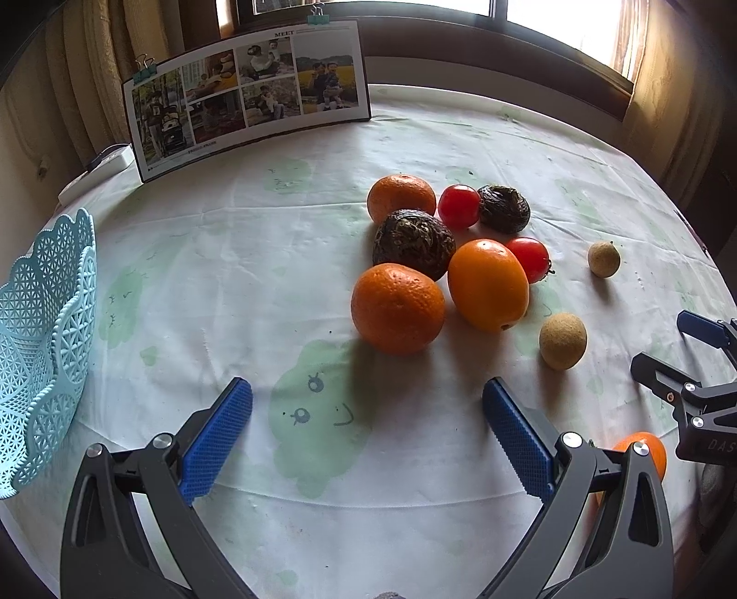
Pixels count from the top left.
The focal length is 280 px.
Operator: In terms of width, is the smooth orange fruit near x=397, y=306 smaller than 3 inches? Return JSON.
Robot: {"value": true}
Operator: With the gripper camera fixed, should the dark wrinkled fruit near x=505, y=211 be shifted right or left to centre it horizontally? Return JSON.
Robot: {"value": "left"}
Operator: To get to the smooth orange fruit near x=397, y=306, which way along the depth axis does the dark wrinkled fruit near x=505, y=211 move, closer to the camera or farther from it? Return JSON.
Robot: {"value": "closer"}
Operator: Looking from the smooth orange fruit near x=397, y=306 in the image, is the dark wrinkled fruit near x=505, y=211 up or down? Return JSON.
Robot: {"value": "up"}
